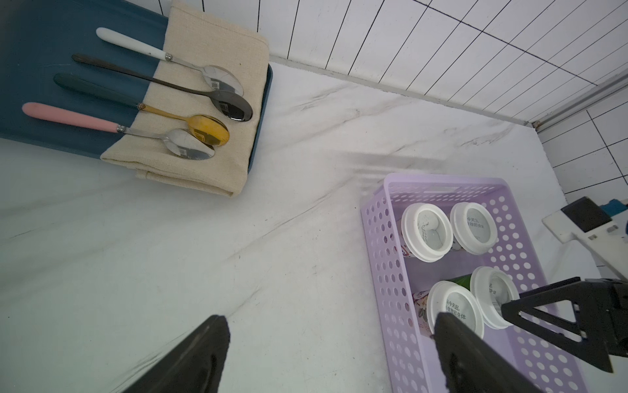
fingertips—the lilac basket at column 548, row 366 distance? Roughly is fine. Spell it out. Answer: forty-two centimetres
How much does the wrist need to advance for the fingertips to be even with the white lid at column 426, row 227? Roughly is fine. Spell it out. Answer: nineteen centimetres
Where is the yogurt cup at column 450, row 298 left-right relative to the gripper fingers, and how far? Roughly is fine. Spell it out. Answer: right by fifteen centimetres
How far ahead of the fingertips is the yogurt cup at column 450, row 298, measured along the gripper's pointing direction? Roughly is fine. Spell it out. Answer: twelve centimetres
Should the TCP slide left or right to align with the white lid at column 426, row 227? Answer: right
